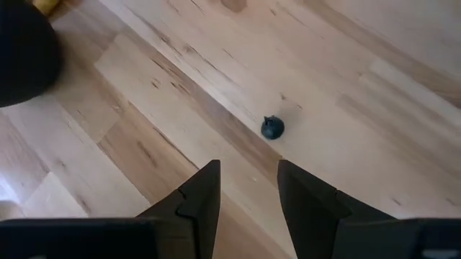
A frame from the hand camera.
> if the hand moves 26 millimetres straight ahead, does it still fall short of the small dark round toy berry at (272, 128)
yep
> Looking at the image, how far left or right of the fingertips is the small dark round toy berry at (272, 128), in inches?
right by 0.6 inches
